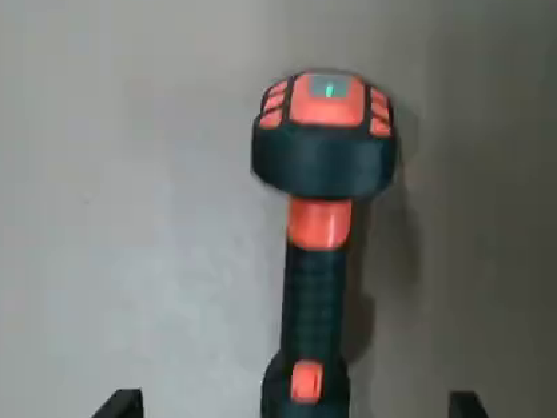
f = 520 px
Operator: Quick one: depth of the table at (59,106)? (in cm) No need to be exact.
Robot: 33 cm, roughly.
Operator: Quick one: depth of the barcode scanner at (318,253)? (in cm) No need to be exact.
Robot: 25 cm, roughly.
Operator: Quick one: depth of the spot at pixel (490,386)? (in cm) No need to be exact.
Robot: 32 cm, roughly.
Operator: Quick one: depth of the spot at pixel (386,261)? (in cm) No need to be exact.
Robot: 32 cm, roughly.
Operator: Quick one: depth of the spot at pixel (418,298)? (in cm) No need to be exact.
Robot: 32 cm, roughly.
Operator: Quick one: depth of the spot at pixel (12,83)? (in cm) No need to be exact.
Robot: 33 cm, roughly.
